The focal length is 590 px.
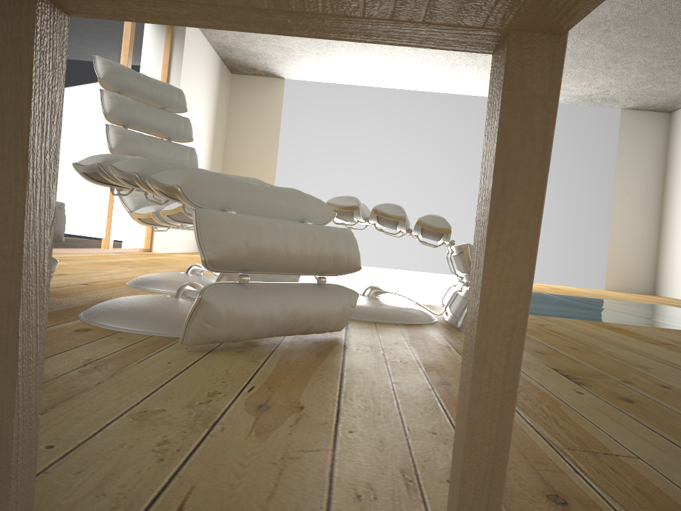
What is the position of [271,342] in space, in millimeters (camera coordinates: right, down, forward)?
(-167, 255, 1431)

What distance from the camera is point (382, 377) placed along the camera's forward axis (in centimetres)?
117

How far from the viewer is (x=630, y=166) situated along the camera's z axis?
7.91 metres

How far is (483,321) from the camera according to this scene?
1.20ft

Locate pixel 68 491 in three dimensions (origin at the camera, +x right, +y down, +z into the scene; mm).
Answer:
(-253, 235, 547)

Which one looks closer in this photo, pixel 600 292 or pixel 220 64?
pixel 600 292

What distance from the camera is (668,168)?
308 inches

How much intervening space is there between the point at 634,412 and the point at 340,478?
2.29 feet

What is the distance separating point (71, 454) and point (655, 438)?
2.74 feet

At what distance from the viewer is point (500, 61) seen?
36cm

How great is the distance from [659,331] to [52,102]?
9.64 ft

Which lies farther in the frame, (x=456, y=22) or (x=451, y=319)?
(x=451, y=319)

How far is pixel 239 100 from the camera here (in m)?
8.08

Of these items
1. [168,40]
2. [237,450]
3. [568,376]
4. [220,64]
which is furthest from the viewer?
[220,64]

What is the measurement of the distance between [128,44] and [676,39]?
492 centimetres

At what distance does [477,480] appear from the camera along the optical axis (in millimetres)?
375

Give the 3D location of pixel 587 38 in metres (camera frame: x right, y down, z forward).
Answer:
(2.36, -1.90, 5.64)

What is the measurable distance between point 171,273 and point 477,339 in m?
2.32

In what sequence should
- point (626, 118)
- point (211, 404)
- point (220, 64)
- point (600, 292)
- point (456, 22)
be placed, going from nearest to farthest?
point (456, 22), point (211, 404), point (600, 292), point (220, 64), point (626, 118)

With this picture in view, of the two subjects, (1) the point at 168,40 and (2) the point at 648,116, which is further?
(2) the point at 648,116

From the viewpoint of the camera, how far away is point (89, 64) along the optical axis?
434 cm

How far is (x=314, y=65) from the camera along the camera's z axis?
24.1ft

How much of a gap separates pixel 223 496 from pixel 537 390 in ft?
2.64
